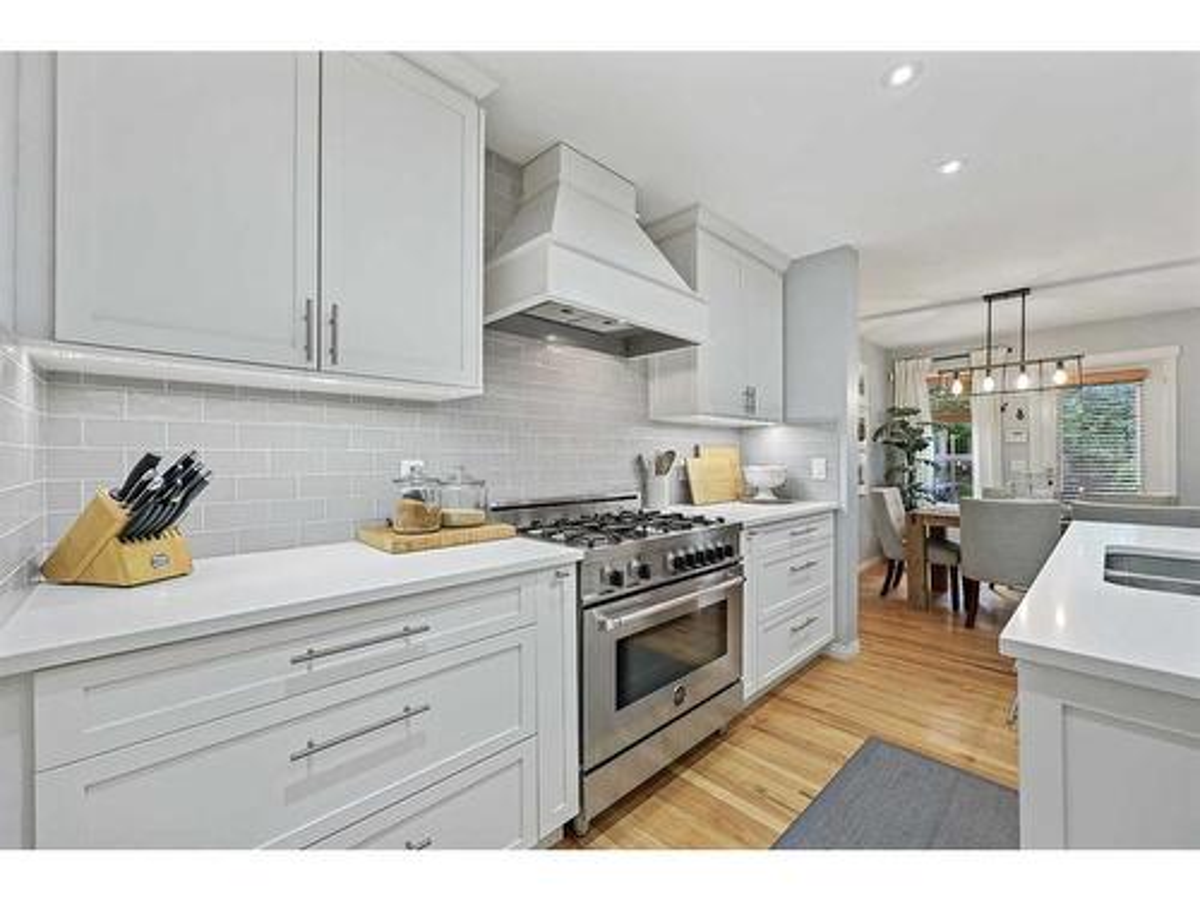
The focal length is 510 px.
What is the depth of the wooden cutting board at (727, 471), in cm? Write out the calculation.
Edges: (721, 444), (721, 501)
Real size across the view ≈ 34.9 cm
Apparent size = 501 - 444 = 57 px
Distance = focal length × real size / apparent size = 510 × 34.9 / 57 = 312.3 cm
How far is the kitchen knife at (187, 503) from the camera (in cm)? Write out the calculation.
Edges: (209, 471), (162, 531)
Real size across the view ≈ 17.4 cm
Apparent size = √((209 - 162)² + (531 - 471)²) = 76 px
Distance = focal length × real size / apparent size = 510 × 17.4 / 76 = 116.8 cm
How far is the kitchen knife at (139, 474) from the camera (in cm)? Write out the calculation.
Edges: (160, 454), (117, 501)
Real size across the view ≈ 14.0 cm
Apparent size = √((160 - 117)² + (501 - 454)²) = 64 px
Distance = focal length × real size / apparent size = 510 × 14.0 / 64 = 111.6 cm
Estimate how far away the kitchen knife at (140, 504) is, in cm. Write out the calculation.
Edges: (155, 475), (129, 541)
Real size across the view ≈ 15.3 cm
Apparent size = √((155 - 129)² + (541 - 475)²) = 71 px
Distance = focal length × real size / apparent size = 510 × 15.3 / 71 = 109.9 cm
